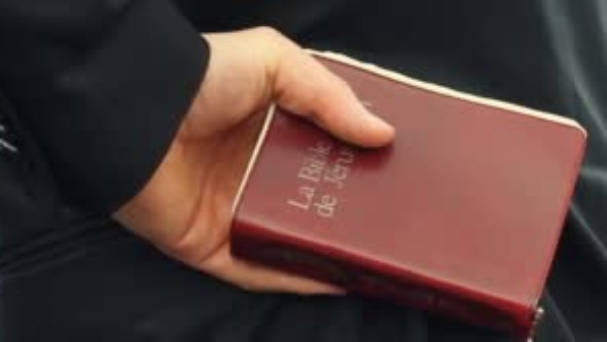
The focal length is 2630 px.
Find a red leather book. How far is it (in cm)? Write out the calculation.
Pixel: (418, 200)
Edge pixels: (243, 188), (565, 212)
Span in the image = √((565 - 243)² + (212 - 188)²) = 323 px
Physical span ≈ 16.0 cm
Depth = focal length · physical span / span in the image = 2630 · 16.0 / 323 = 130.3 cm
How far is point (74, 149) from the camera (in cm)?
123.3
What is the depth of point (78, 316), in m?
1.291
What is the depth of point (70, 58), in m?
1.218
